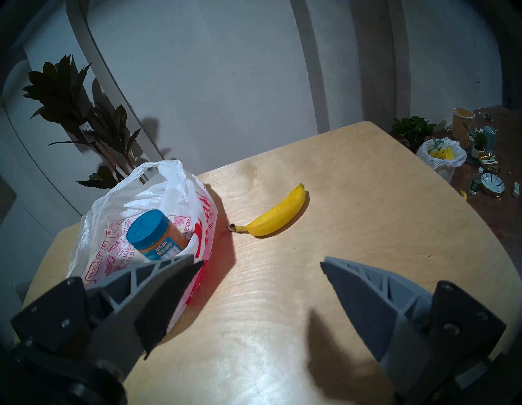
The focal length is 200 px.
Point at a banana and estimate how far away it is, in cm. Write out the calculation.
Pixel: (281, 214)
Edge pixels: (246, 232), (305, 196)
Size in pixels = √((305 − 246)² + (232 − 196)²) = 69 px
Actual size ≈ 11.9 cm
Distance = focal length × actual size ÷ size in pixels = 200 × 11.9 ÷ 69 = 34.5 cm
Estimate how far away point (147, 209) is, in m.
0.484
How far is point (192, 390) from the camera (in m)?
0.199
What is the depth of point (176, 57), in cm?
122.2
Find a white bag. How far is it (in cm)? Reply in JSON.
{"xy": [445, 166], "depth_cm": 93.2}
